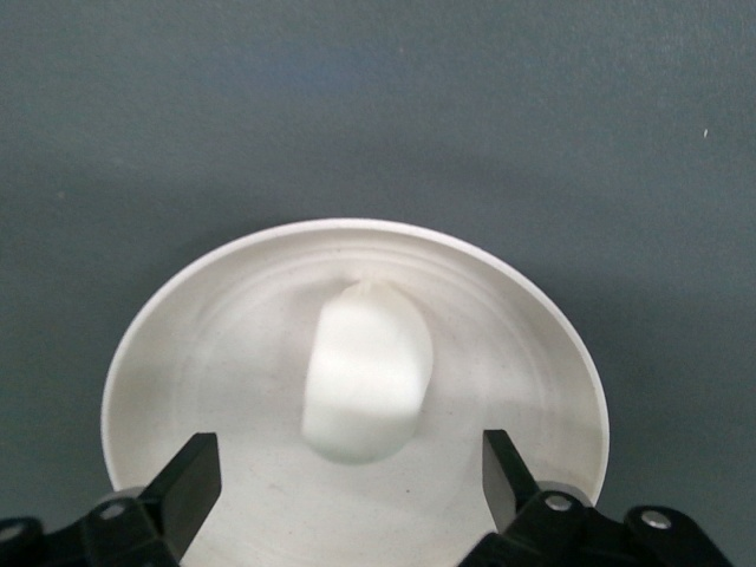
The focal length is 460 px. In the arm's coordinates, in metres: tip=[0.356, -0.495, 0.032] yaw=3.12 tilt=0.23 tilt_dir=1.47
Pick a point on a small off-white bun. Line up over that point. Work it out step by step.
Small off-white bun: pixel (366, 377)
Going straight down, the gripper lands at: (357, 419)
Offset right in the picture ≈ 0.004 m
Offset up in the picture ≈ 0.019 m
Picture right, in the arm's axes = (cos(yaw), sin(yaw)) = (cos(3.12), sin(3.12)) = (-1.000, 0.022)
Picture up, in the arm's axes = (-sin(yaw), cos(yaw)) = (-0.022, -1.000)
Move = offset right · picture right + offset up · picture up = 0.004 · (-1.000, 0.022) + 0.019 · (-0.022, -1.000) = (-0.004, -0.019) m
New position = tip + move = (0.356, -0.495) + (-0.004, -0.019) = (0.352, -0.514) m
Length of the move = √((-0.004)² + (-0.019)²) = 0.019 m
Already lined up (within 0.02 m)? 0.019 < 0.02, so yes
